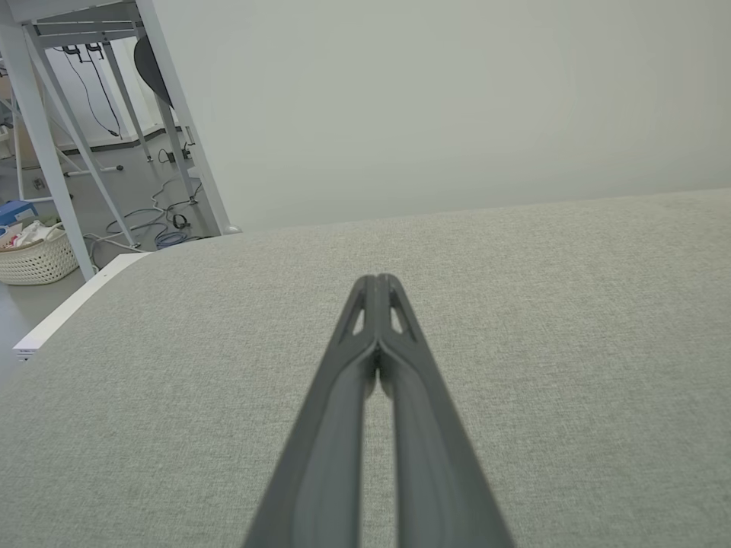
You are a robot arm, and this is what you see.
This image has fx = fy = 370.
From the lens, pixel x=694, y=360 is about 24 centimeters away.
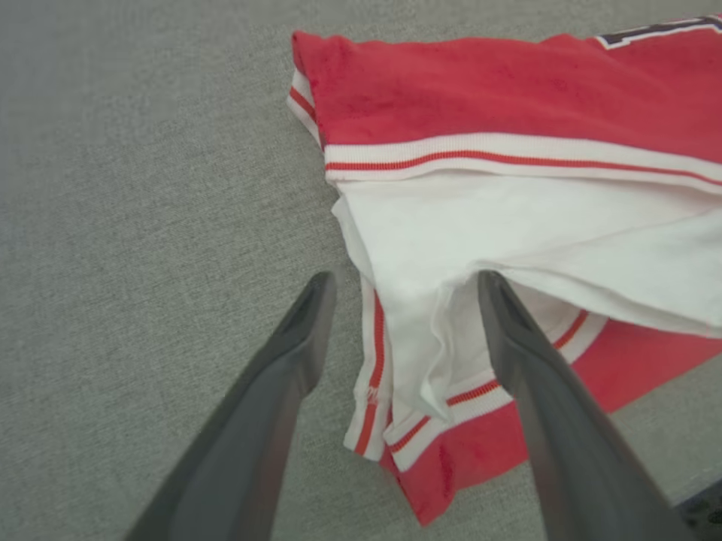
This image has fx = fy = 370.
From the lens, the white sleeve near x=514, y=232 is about 13 centimeters away.
